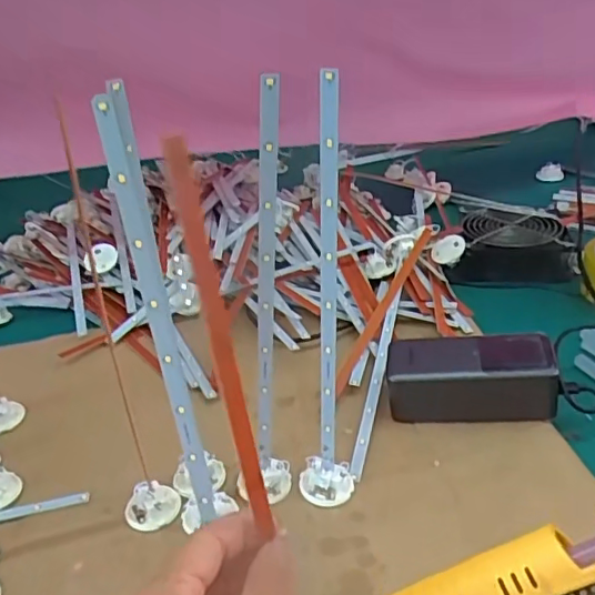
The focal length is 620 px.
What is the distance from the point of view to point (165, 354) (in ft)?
1.125

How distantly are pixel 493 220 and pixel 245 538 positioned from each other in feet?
1.890

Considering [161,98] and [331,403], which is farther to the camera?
[161,98]

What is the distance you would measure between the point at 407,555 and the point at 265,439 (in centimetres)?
12.5

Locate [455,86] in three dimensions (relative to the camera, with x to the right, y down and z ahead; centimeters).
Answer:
(27.3, -36.5, 107.0)

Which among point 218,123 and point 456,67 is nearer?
point 456,67

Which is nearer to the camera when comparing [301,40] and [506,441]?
[506,441]

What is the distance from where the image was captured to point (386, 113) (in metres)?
1.125

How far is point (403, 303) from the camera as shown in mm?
632

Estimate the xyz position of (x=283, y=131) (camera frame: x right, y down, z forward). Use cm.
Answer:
(-2.5, -30.3, 113.2)

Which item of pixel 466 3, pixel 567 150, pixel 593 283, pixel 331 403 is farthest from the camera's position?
pixel 567 150

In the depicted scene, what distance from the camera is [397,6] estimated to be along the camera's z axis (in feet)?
2.660

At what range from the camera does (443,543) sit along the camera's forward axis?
415mm

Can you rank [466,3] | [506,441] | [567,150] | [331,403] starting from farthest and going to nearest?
[567,150] → [466,3] → [506,441] → [331,403]

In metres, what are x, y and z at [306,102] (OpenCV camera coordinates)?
(0.016, -0.339, 1.080)

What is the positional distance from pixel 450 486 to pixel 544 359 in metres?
0.123

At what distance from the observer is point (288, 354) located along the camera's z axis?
57.9cm

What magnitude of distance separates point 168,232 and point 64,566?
44.0cm

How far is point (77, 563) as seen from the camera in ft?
1.383

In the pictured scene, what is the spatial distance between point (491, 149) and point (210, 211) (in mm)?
530

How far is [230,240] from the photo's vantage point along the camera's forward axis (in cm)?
73.2

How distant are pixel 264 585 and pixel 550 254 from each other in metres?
0.546

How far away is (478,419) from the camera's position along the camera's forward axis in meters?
0.502
